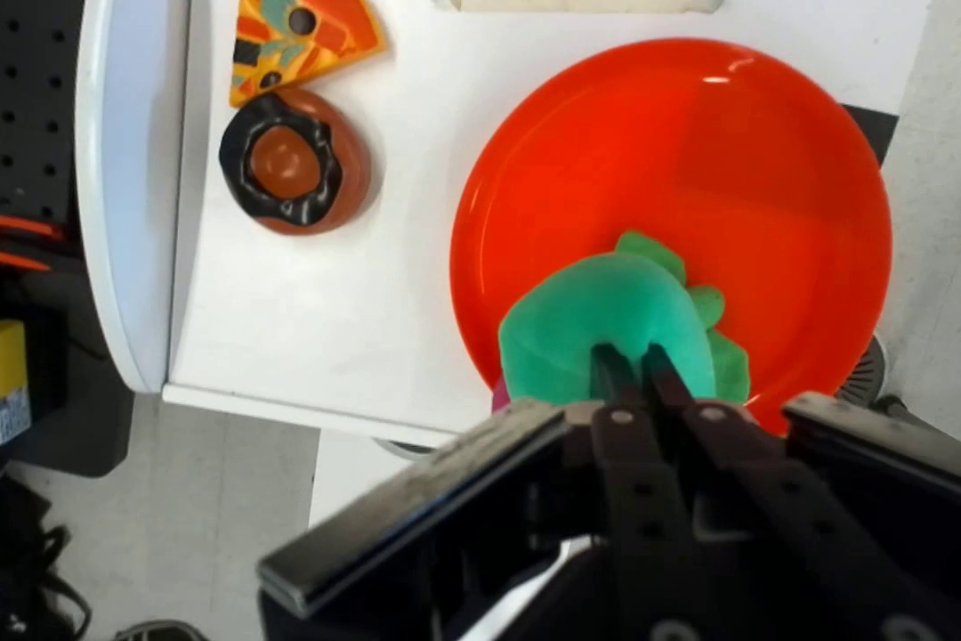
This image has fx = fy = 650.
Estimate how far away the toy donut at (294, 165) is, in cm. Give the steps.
Real size ≈ 5.6 cm
Opposite edges: (246, 212), (343, 115)
Size in the image = √((343 − 246)² + (212 − 115)²) = 137 px
Depth = focal length × real size ÷ size in the image = 650 × 5.6 ÷ 137 = 26.6 cm
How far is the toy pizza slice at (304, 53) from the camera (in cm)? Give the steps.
Real size ≈ 5.5 cm
Opposite edges: (234, 53), (375, 53)
Size in the image = 375 − 234 = 141 px
Depth = focal length × real size ÷ size in the image = 650 × 5.5 ÷ 141 = 25.4 cm
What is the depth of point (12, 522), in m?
1.217
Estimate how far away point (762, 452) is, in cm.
11.5
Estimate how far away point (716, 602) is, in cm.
7.5
